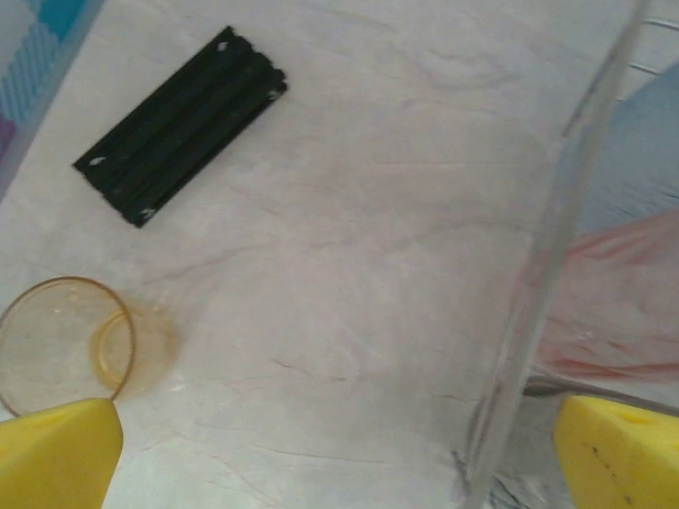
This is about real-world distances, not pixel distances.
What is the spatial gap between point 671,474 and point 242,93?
302 mm

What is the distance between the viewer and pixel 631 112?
21.2cm

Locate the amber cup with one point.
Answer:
(58, 345)

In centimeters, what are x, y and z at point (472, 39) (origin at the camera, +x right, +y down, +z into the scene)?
(10.1, -16.4, 32.9)

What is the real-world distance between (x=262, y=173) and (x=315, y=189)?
40 millimetres

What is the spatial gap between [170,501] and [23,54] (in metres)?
0.37

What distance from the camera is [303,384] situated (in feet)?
0.91

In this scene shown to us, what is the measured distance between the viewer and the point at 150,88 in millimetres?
324

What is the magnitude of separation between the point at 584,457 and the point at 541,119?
0.29m

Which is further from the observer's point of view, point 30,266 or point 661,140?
point 30,266

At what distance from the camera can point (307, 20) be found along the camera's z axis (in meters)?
0.33

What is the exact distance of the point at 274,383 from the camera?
278 millimetres

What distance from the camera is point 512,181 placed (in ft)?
1.00

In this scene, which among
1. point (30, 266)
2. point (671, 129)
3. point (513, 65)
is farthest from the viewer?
point (513, 65)

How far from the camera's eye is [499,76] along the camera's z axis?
322 mm

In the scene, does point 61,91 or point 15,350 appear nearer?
point 15,350

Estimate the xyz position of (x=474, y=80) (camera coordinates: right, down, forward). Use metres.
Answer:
(0.100, -0.129, 0.321)

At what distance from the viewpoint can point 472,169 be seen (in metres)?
0.31
